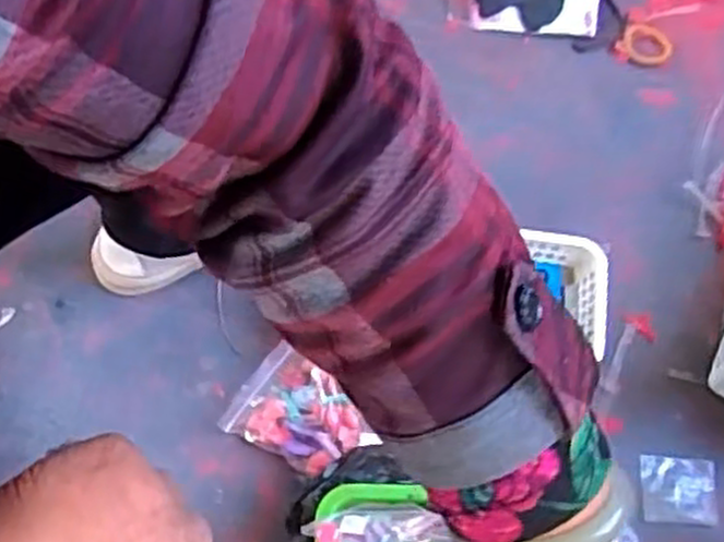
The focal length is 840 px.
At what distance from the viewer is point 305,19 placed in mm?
261

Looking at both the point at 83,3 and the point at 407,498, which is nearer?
the point at 83,3

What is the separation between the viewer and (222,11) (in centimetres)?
23.6

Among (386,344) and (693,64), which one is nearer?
(386,344)

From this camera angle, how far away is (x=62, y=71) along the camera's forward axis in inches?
8.47

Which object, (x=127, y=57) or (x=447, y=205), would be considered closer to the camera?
(x=127, y=57)

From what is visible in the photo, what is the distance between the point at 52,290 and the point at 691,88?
0.669 m

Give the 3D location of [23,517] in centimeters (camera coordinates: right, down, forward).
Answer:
(-10.4, 7.5, 23.9)

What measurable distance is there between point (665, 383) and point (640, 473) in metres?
0.090

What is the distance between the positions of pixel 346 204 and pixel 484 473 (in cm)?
11.9

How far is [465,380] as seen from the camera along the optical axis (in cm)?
31.3

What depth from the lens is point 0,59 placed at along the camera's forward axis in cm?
19.8

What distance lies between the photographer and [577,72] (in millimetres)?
933

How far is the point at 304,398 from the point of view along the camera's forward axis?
753 mm

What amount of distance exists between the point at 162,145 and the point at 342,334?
0.104 m

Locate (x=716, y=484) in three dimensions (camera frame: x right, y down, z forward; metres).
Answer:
(0.311, 0.194, 0.786)

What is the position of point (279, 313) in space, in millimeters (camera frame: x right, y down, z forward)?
(-32, 16, 317)

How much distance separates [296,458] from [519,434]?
0.433m

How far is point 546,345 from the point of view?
31.8 cm

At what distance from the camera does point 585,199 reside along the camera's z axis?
2.875 ft

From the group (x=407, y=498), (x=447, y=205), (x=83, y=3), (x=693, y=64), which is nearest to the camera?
(x=83, y=3)

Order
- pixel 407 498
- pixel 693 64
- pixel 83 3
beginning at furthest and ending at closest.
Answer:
1. pixel 693 64
2. pixel 407 498
3. pixel 83 3
